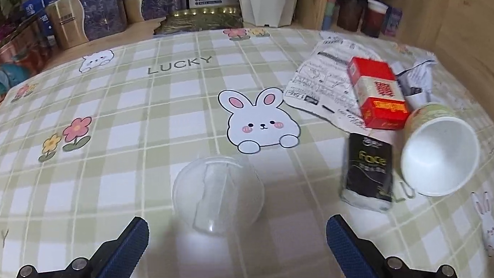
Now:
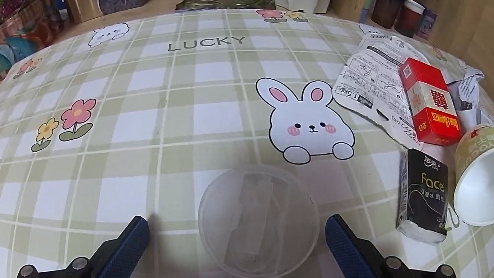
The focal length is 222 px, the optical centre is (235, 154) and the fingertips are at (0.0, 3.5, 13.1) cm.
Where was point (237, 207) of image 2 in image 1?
[201, 186]
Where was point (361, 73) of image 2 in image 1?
[310, 76]
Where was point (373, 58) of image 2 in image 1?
[322, 62]
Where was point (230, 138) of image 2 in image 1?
[197, 138]
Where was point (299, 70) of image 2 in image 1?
[256, 80]
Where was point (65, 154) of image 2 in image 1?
[69, 161]
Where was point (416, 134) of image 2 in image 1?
[364, 122]
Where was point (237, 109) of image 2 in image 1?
[202, 117]
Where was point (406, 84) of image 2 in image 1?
[353, 80]
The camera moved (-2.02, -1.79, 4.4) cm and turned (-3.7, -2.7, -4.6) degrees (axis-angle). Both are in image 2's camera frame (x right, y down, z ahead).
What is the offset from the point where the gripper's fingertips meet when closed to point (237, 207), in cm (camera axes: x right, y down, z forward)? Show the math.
Same point in image 1: (201, 186)
Lens distortion: small
Corrected for the turn = (201, 186) rotated by (3.7, 2.7, 4.6) degrees = (210, 169)
Disparity in y = 169 − 207 = -38 px
Pixels from centre = 169 − 154 = 15 px
Depth = (focal length × move down − pixels from centre × move ahead) / disparity = (222 × (-1.79) − 15 × 4.4) / (-38) = (-397.38 − 66) / (-38) = -463.38 / (-38) = 12.2 cm
Right of the camera = (x − centre x) × depth / focal length = (237 − 235) × 12.2 / 222 = 0.1 cm
Down from the camera = (y − centre y) × depth / focal length = (207 − 154) × 12.2 / 222 = 2.9 cm
From the fingertips = (right, down, depth) − fingertips = (0.1, 2.9, 12.2) − (0.0, 3.5, 13.1) = (0.1, -0.6, -0.9) cm
Between the fingers? yes
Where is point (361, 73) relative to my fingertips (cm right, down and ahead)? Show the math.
Same point in image 1: (310, 76)
Lens distortion: too large to triangulate
Estimated depth ≈ 19.4 cm
Right of the camera ≈ 13.2 cm
Down from the camera ≈ -8.5 cm
From the fingertips = (right, down, depth) − fingertips = (13.2, -8.5, 19.4) − (0.0, 3.5, 13.1) = (13.2, -12.0, 6.3) cm
Between the fingers? no
